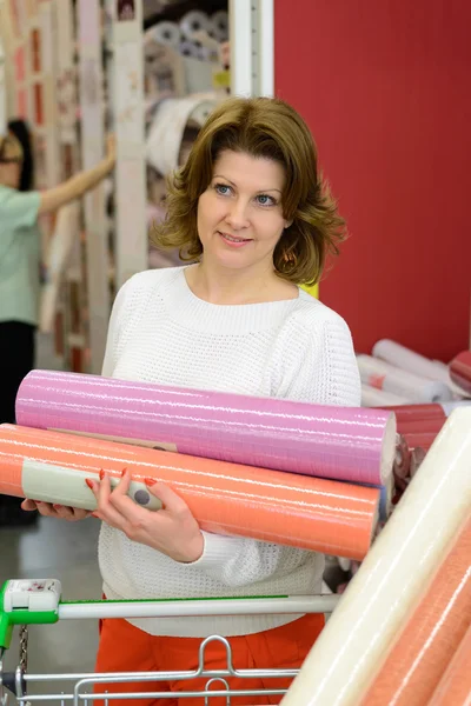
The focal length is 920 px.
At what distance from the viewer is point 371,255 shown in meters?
2.93

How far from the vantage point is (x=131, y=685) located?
1.44m

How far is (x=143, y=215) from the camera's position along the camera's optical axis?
13.1 feet

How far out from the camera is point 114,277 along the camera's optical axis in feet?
18.1

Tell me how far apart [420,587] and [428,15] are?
2266mm

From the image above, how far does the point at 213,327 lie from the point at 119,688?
1.93ft

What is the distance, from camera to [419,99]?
114 inches

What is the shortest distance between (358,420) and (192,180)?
1.74 feet

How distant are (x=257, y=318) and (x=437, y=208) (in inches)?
68.7

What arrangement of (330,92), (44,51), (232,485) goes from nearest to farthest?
(232,485), (330,92), (44,51)

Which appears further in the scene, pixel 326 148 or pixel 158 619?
pixel 326 148

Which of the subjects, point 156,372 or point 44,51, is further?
point 44,51

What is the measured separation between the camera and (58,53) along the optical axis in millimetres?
6285

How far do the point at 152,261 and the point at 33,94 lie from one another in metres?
3.54

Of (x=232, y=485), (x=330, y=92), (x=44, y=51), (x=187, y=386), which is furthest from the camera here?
(x=44, y=51)

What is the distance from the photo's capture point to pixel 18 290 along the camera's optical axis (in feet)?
13.9

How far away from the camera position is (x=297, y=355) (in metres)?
1.38

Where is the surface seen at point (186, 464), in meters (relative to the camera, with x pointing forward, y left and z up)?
(1.22, 0.06, -0.15)

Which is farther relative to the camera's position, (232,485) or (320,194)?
(320,194)

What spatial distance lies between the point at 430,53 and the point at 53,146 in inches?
167

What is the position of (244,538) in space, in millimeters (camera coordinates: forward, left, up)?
(1281, -12, -257)

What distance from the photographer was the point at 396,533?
110 cm

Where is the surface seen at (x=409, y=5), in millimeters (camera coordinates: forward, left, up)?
(2791, -525, 1052)
